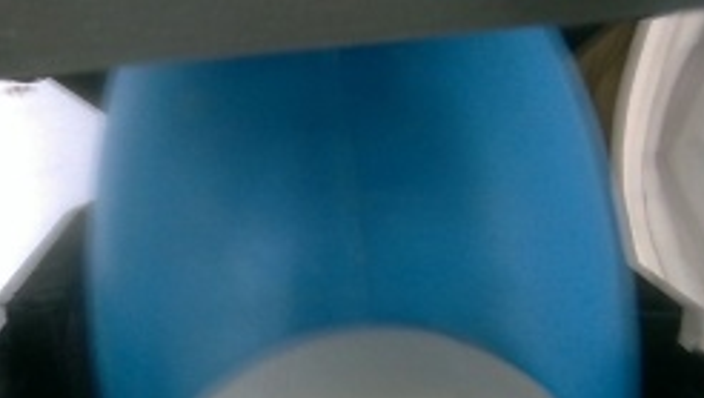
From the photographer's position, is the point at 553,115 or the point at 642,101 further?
the point at 642,101

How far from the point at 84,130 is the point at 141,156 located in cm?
25.9

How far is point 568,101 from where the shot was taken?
0.266 feet

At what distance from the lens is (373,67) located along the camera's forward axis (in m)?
0.070

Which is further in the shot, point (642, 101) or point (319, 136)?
point (642, 101)

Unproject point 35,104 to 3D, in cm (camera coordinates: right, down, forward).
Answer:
(-16.1, -4.8, 29.6)

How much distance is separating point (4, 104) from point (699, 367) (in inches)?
12.32

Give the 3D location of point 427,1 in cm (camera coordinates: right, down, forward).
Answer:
(0.5, -1.4, 4.4)

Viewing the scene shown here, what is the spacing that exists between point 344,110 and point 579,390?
0.041 metres

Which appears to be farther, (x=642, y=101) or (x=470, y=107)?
(x=642, y=101)

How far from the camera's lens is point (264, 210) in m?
0.067

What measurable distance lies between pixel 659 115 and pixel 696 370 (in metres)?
0.361

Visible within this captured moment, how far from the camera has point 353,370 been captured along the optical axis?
0.194ft

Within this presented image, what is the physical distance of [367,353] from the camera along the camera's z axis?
61mm

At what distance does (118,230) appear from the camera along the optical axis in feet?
0.236

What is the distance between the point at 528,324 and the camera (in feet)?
0.234

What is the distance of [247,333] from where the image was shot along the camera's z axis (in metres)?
0.064
